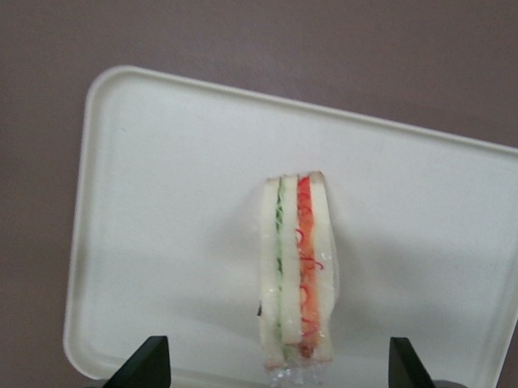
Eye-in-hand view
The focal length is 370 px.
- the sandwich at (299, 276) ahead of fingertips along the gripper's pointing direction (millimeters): 92
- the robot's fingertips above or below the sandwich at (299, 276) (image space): below
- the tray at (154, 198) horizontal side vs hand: left
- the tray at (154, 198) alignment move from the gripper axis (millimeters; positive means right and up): -116, 48
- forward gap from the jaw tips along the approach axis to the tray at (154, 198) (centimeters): 15.4
